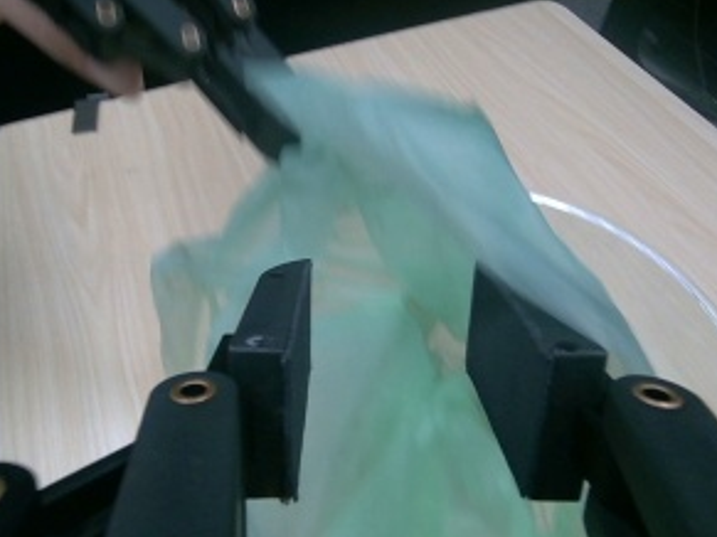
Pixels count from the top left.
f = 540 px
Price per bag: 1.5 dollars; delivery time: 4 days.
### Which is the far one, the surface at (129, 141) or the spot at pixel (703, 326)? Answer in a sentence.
That's the surface at (129, 141).

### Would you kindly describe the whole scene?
A thin, translucent green sheet or bag is spread above a light wood-grain table, with part of it lifted and blurred by movement. Black gripper parts reach in from the bottom of the photo, and another black mechanical arm or gripper holds the material near the top left. A pale curved line runs across the table on the right, and the background is dark.

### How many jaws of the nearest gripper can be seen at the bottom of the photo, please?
Two jaws of the nearest gripper can be seen.

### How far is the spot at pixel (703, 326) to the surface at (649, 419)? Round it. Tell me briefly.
Around 36 cm.

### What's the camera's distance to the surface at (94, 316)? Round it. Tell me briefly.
Depth: 35 cm.

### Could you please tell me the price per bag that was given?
1.5 dollars

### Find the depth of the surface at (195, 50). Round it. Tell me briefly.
15 cm from the camera.

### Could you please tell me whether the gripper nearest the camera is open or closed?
It is open.

